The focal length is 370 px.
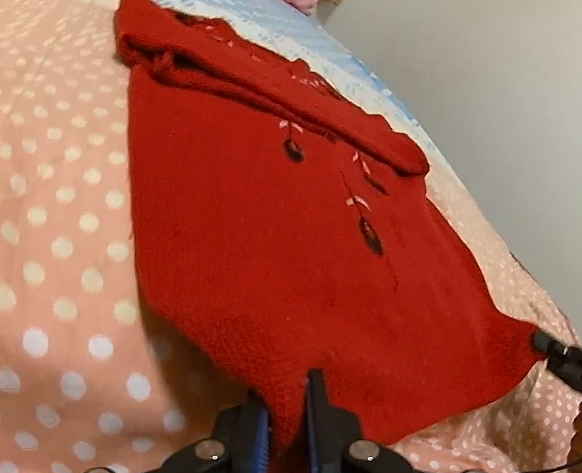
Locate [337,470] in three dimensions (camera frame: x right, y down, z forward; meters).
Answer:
(0.010, 0.050, 0.067)

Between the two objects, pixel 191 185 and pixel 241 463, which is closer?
pixel 241 463

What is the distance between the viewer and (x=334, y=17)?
74.88 inches

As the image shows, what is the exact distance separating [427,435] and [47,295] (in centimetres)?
28.4

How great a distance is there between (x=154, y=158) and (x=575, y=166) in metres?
1.553

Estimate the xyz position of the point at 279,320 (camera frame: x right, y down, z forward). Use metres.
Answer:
(-0.005, 0.036, 0.155)

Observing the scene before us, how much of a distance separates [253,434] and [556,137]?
1.633 metres

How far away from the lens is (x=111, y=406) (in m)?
0.104

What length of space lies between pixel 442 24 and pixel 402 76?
40.2 cm

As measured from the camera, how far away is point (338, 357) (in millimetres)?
161

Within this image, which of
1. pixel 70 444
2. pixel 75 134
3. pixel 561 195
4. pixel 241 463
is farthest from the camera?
pixel 561 195

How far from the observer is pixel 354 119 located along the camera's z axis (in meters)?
0.399

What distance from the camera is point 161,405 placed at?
0.114 m

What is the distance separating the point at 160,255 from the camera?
0.148 metres

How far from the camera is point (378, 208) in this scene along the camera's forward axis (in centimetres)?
29.9

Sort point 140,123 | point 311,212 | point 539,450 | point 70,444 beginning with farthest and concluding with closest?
1. point 539,450
2. point 311,212
3. point 140,123
4. point 70,444

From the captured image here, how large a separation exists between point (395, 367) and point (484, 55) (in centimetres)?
183.6

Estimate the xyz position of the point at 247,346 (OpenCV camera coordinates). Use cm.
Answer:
(-1.3, 3.3, 10.6)

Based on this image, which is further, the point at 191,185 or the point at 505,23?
the point at 505,23

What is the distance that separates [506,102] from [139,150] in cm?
168.9

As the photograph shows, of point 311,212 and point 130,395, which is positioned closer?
point 130,395

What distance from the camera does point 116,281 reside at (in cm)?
13.1

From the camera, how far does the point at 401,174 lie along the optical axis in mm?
398
